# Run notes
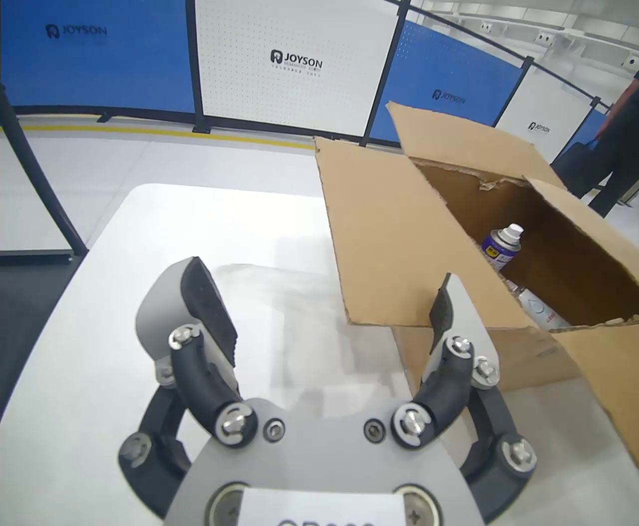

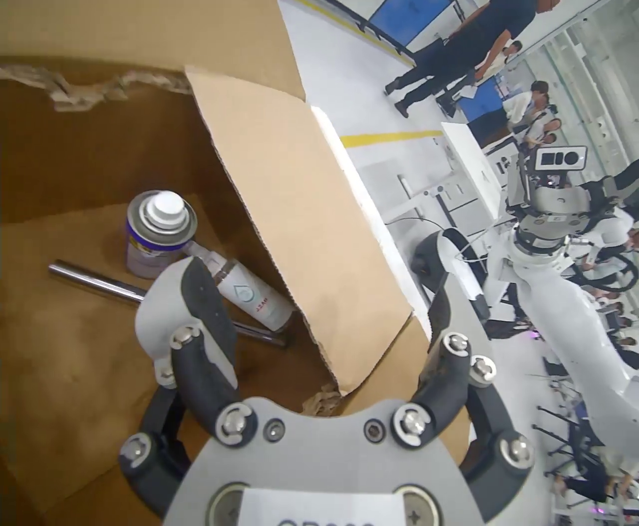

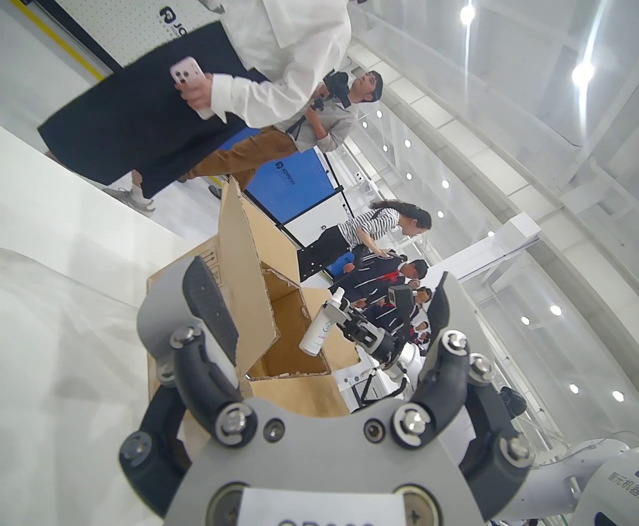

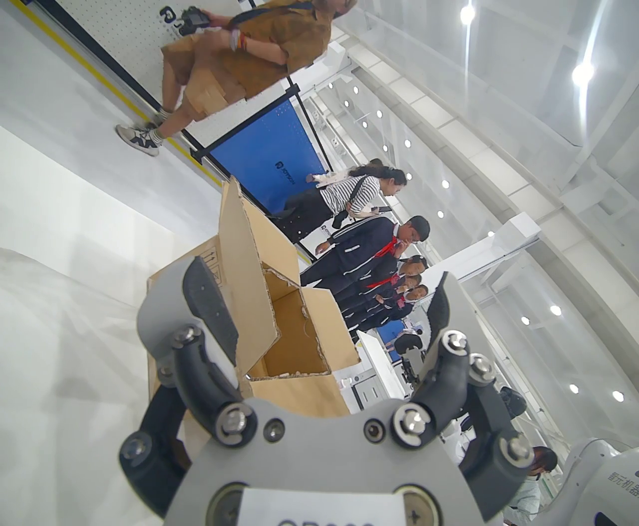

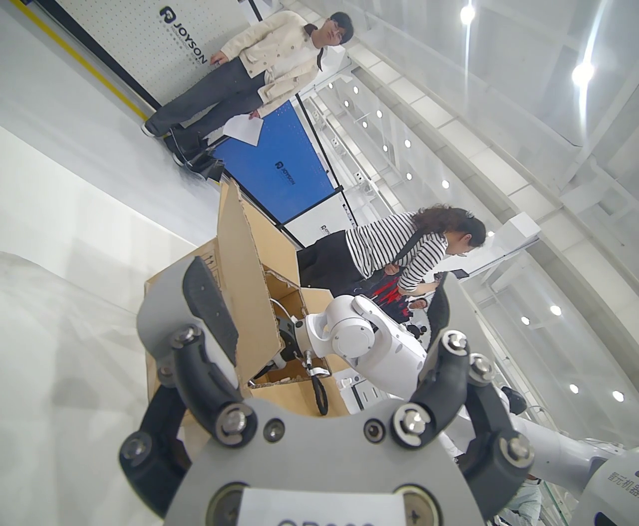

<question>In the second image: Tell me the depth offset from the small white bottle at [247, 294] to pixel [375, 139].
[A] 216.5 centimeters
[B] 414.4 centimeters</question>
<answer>A</answer>
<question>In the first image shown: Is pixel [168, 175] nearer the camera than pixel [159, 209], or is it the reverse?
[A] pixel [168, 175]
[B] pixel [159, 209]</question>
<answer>B</answer>
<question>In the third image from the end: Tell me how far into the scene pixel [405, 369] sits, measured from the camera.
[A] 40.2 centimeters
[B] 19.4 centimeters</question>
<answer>A</answer>
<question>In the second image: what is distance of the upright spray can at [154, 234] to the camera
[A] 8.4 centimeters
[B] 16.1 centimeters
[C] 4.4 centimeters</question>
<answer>B</answer>
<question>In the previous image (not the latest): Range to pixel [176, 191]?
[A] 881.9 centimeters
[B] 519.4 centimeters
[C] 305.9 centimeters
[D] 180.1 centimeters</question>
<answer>D</answer>
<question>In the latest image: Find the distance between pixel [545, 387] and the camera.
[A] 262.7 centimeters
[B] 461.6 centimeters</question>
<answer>B</answer>
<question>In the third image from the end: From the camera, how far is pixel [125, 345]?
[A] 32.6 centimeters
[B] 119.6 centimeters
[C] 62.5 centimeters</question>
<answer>A</answer>
